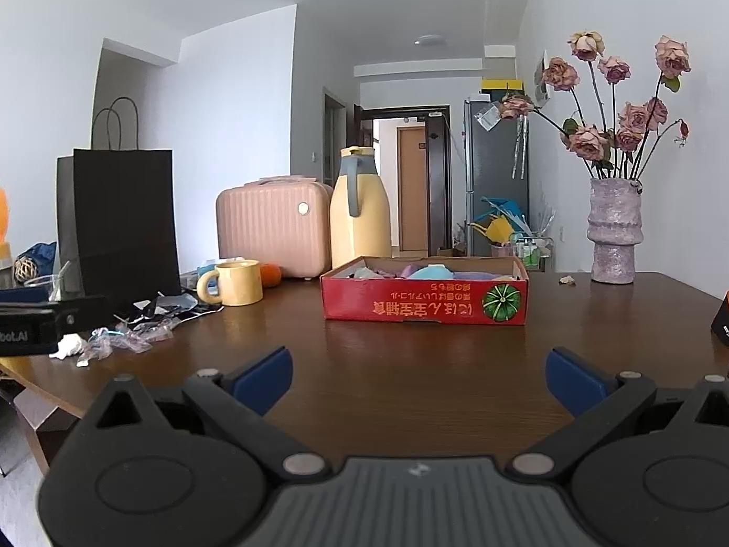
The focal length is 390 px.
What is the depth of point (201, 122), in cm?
300.1
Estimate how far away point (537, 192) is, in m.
2.88
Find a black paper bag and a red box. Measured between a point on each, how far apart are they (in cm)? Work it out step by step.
Black paper bag: at (115, 207), depth ≈ 55.6 cm
Red box: at (456, 301), depth ≈ 57.8 cm
Difference in the image plane ≈ 64.0 cm
Depth difference = 57.8 − 55.6 = 2.2 cm
Straight-line distance = √(difference in the image plane² + depth difference²) = √(64.0² + 2.2²) = 64.0 cm
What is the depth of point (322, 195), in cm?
88.0
